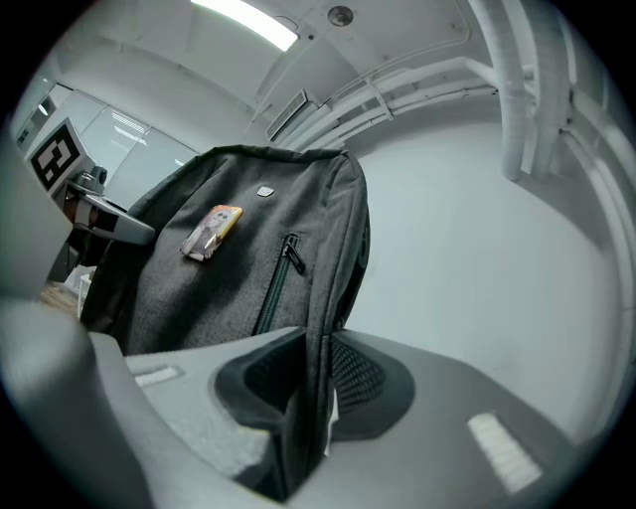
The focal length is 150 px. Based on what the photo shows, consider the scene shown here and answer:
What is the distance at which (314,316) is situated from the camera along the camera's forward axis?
4.08 inches

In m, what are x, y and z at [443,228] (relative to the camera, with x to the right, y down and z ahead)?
(0.713, -0.144, 0.709)

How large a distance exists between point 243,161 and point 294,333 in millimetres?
247

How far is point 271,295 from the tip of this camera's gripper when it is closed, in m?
0.042

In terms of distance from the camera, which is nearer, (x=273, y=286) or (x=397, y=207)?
(x=273, y=286)

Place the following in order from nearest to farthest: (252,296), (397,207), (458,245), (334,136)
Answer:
(252,296) < (458,245) < (397,207) < (334,136)

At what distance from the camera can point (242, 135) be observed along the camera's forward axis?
1982 millimetres

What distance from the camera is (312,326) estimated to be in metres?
0.101

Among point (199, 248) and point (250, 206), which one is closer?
point (199, 248)

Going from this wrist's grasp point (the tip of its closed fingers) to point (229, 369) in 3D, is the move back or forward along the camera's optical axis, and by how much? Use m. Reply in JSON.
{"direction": "back", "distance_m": 0.060}

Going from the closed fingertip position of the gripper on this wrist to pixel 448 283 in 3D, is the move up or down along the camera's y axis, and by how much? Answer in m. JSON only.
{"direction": "down", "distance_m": 0.099}

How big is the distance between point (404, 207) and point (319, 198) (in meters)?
1.014

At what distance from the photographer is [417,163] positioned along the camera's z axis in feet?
3.212

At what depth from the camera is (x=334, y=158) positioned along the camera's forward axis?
18.5 centimetres

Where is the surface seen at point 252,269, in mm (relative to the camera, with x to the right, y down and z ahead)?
(-63, 16, 135)

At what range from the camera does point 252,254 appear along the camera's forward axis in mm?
141

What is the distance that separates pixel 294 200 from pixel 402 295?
818mm

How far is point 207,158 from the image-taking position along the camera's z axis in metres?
0.179

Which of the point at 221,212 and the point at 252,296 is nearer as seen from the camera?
the point at 252,296

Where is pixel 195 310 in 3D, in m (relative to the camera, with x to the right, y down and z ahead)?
(-0.121, 0.056, 0.116)

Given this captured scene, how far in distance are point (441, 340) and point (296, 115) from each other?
2.420 metres

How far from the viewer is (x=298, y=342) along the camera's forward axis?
0.092m

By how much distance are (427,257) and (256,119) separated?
317.3cm

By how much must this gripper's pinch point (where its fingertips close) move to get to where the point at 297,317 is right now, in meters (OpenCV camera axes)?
(-0.011, 0.000, 0.010)

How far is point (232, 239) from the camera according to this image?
0.144 meters

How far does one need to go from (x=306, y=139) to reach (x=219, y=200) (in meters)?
1.959

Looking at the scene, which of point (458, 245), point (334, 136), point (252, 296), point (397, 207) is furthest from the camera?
point (334, 136)
